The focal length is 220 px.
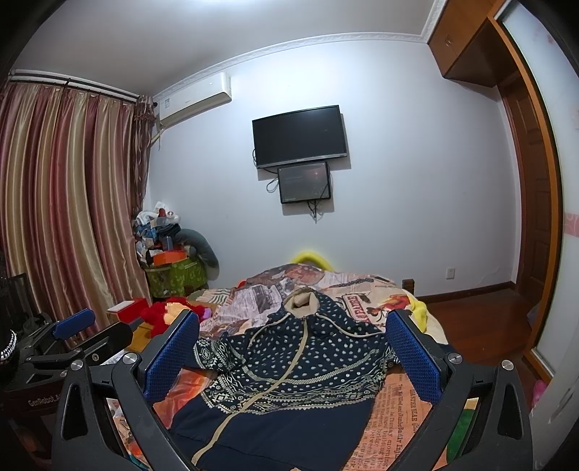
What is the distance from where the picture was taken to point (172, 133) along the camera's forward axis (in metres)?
1.917

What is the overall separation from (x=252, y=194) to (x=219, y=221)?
410 mm

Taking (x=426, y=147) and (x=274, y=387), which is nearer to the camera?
(x=274, y=387)

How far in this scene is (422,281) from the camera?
5.471 feet

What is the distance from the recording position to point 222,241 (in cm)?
198.6

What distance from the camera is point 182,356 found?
0.084 metres

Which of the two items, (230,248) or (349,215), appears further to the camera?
(230,248)

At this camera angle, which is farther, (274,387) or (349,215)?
(349,215)

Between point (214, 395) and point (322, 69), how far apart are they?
7.245 feet

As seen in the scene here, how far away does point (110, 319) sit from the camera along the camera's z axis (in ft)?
3.171

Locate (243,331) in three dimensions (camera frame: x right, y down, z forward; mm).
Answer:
(-166, 301, 715)

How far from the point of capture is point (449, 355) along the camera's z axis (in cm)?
6.4

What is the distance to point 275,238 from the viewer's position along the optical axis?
73.90 inches

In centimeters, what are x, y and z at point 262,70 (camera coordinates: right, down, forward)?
(-27.2, -161.1, 159.3)

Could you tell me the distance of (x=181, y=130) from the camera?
6.192ft

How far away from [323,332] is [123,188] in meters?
2.174

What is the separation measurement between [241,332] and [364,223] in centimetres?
131.7

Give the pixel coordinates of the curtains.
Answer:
(65, 203)
